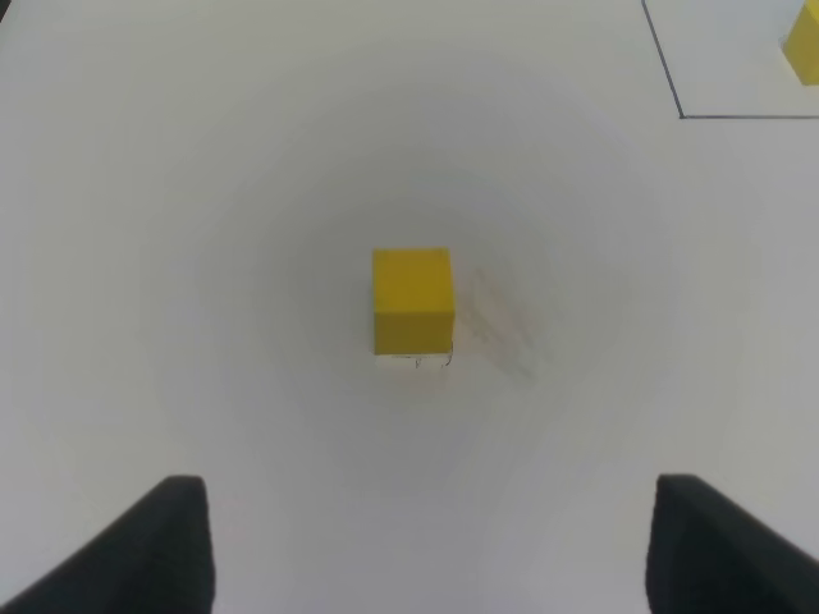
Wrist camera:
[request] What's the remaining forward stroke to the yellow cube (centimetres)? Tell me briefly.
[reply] 23.7 cm more.
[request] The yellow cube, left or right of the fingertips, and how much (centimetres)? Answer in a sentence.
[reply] That's 0.4 cm to the left.
